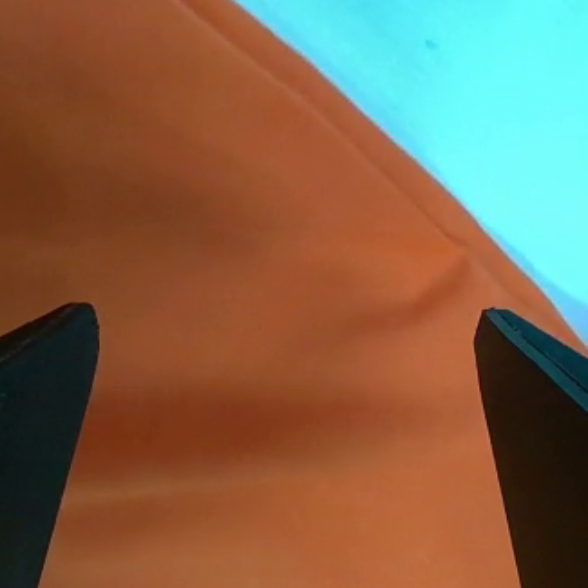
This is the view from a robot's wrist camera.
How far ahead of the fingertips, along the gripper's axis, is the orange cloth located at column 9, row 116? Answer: 2.9 cm
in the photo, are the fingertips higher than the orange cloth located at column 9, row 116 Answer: No
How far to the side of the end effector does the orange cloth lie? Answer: Left 5.6 cm
